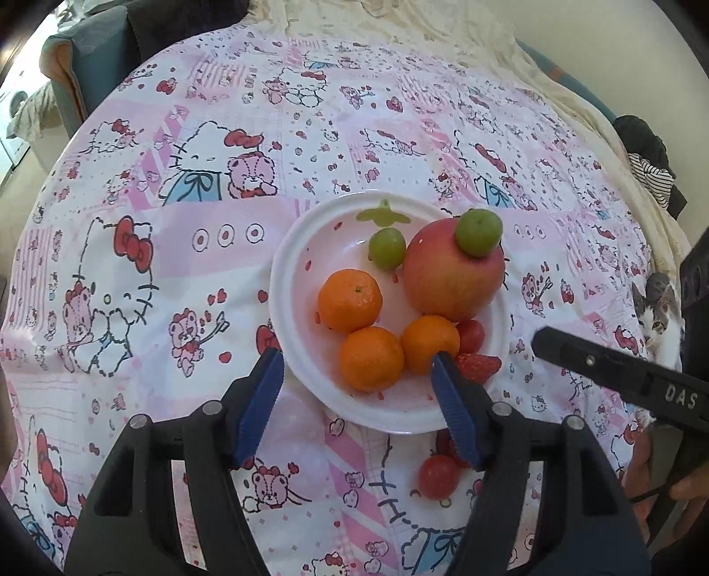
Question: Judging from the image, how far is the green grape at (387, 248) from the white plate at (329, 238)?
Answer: 47 millimeters

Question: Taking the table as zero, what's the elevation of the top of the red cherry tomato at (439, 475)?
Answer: 18 millimeters

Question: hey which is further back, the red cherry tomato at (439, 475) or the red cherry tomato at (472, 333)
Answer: the red cherry tomato at (472, 333)

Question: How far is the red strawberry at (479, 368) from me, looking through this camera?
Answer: 169 millimeters

